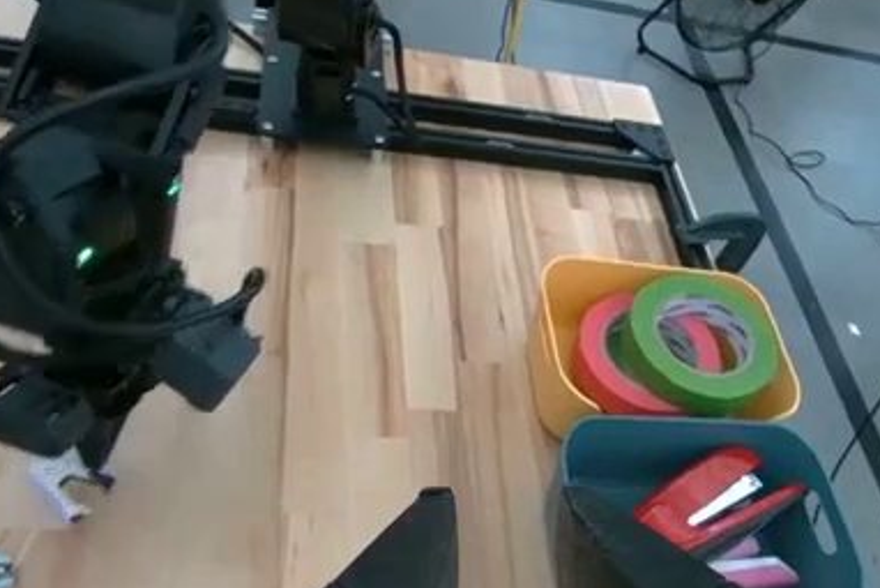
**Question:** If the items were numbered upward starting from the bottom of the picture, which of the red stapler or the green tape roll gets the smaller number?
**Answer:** The red stapler.

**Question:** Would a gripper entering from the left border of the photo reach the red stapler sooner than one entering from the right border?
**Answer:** No.

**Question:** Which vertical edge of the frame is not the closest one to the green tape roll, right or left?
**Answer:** Left.

